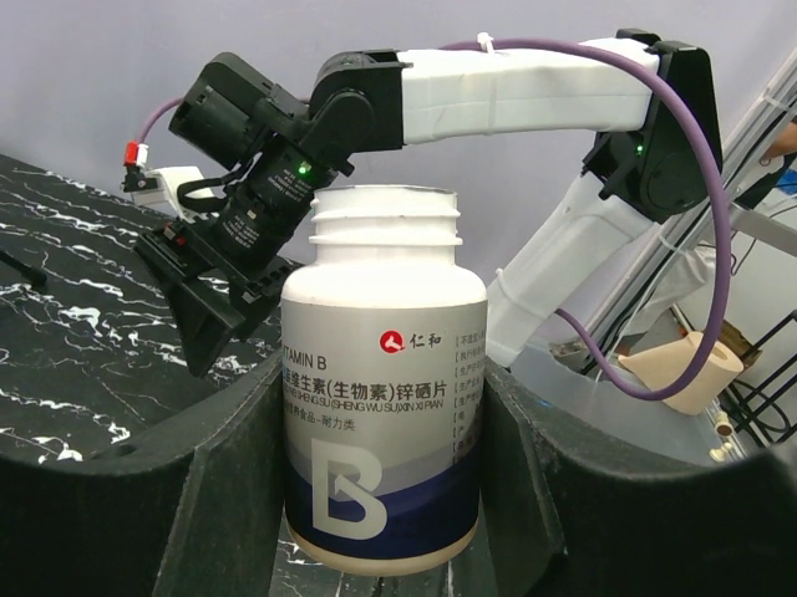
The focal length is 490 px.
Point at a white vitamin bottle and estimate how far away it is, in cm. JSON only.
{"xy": [386, 320], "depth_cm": 9.9}
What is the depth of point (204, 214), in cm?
41.1
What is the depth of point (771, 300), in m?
2.521
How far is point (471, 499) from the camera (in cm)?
11.5
